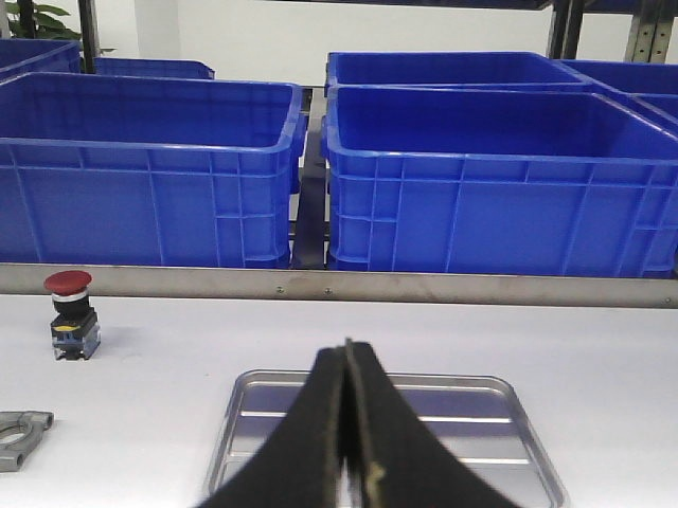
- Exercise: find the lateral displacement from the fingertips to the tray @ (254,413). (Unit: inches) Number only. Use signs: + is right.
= -2.7
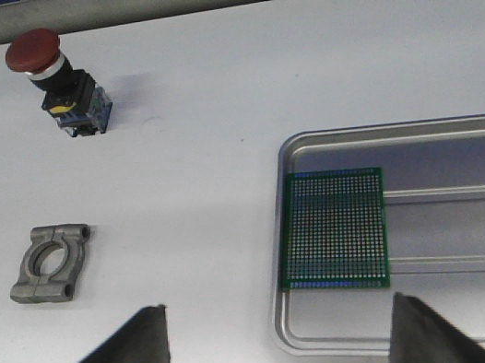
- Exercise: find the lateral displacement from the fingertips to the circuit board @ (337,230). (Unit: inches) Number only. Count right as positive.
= 1.4
